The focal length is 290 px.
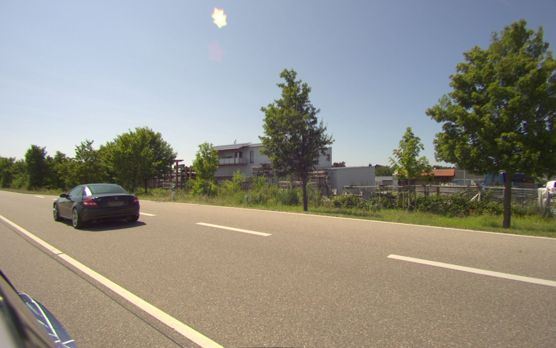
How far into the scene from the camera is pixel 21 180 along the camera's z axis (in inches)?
1726

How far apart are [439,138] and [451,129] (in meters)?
1.63

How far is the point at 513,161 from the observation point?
9.75 meters

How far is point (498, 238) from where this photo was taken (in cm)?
660

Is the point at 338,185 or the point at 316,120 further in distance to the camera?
the point at 338,185

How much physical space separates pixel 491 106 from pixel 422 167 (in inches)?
341

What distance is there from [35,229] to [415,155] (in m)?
18.6

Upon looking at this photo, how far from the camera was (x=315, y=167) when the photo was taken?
16.7 metres

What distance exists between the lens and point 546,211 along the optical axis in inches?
611

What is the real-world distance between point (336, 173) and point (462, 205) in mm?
29243

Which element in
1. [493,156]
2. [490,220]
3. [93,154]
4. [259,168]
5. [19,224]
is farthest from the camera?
[259,168]

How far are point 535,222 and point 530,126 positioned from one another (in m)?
6.67

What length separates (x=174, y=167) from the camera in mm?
43846

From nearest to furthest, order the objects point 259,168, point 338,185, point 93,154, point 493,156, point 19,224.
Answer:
point 19,224 < point 493,156 < point 93,154 < point 338,185 < point 259,168

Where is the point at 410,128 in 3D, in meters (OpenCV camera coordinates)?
(8.87, -2.78, 18.68)

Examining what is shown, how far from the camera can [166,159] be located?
1470 inches

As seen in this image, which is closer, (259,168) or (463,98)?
(463,98)

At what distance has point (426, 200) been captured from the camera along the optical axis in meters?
19.3

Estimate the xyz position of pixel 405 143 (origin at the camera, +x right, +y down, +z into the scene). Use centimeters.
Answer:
(835, -180, 1832)

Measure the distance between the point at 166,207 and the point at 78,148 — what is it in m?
35.1

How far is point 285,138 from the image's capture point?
54.0ft

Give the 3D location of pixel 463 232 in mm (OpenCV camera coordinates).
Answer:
(4747, 1439, 7230)
